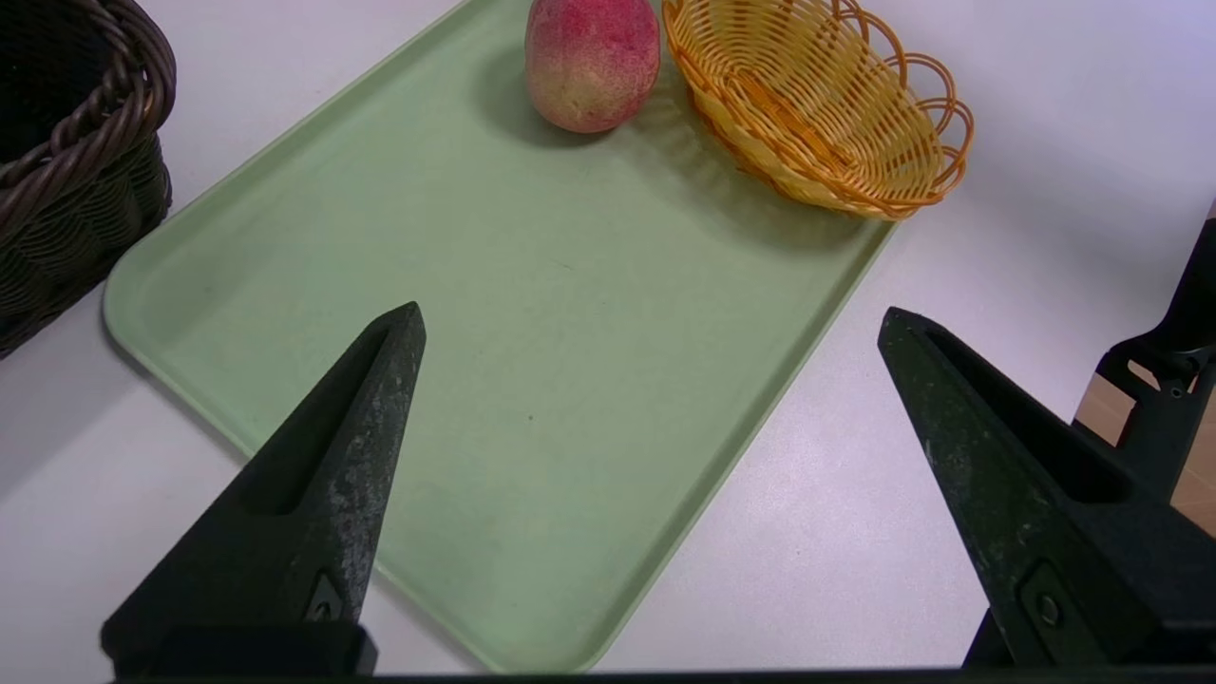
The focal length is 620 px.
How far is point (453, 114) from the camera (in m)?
0.329
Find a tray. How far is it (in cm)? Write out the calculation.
Location: (531, 379)
Opposite edges: (279, 137), (729, 474)
Size in pixels = sqrt((729 - 279)^2 + (474 - 137)^2) = 562 px
Real size: about 27.4 cm
Depth = focal length * real size / size in pixels = 620 * 27.4 / 562 = 30.2 cm
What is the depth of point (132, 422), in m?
0.257
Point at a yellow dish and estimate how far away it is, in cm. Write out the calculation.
Location: (818, 104)
Opposite edges: (696, 111), (968, 111)
Size in pixels = 968 - 696 = 272 px
Real size: about 14.1 cm
Depth = focal length * real size / size in pixels = 620 * 14.1 / 272 = 32.1 cm
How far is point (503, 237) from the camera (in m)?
0.310
